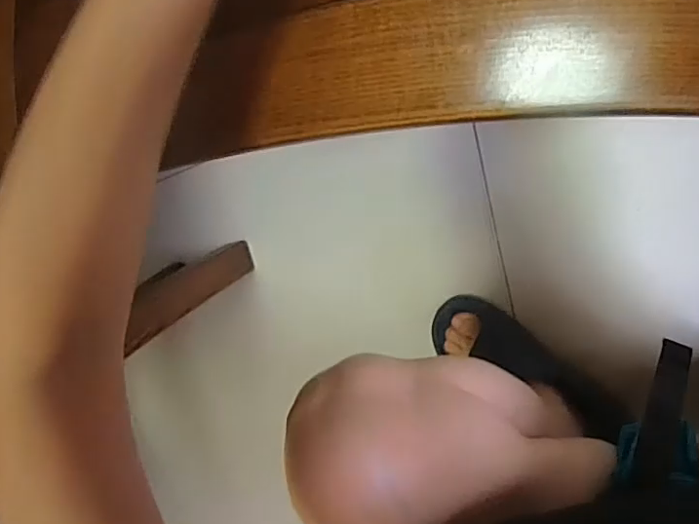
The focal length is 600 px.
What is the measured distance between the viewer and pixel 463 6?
7.74 inches

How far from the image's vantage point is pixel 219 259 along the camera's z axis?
0.836 metres

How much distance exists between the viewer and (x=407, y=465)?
12.56 inches

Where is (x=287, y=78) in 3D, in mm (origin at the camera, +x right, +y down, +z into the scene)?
(-30, -74, 237)

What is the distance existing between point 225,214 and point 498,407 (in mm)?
600

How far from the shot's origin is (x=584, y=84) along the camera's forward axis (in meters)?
0.184

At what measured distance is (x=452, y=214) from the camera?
0.696 meters

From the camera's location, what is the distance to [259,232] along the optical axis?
0.855m

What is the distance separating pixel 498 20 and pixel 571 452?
34.1cm

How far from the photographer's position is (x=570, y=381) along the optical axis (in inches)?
25.96

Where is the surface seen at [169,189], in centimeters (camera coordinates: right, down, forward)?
(-30.1, -12.3, 94.8)

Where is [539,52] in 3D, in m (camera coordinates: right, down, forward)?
(0.058, -0.072, 0.188)

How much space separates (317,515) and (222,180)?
65.3 centimetres

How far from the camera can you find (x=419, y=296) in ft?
2.408

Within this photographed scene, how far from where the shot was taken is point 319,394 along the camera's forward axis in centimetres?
36.0
